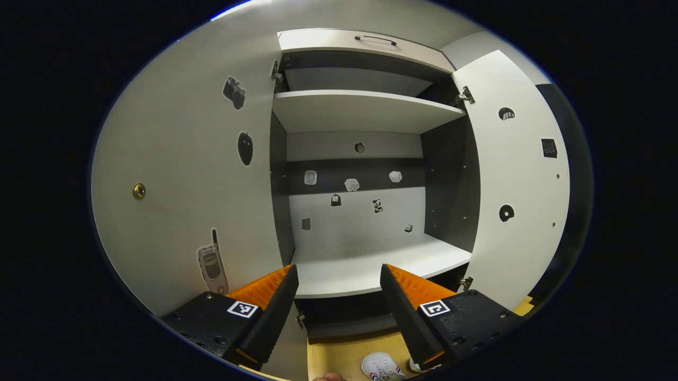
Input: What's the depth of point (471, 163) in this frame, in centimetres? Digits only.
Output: 32.5
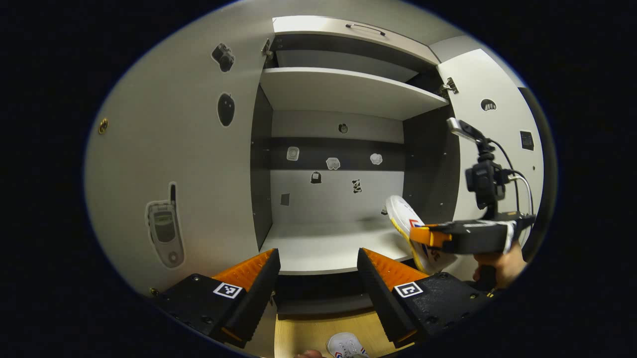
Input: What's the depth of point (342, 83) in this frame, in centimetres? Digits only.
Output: 28.8
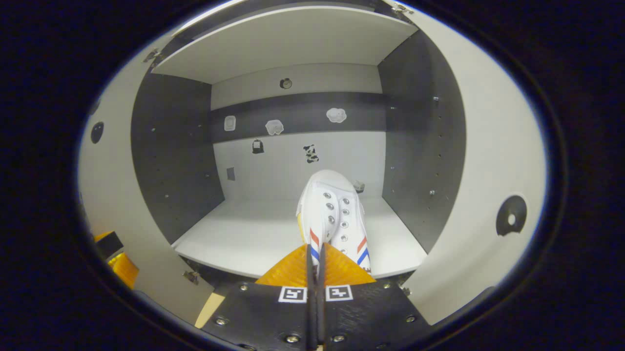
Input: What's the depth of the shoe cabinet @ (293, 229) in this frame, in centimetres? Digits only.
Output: 30.9
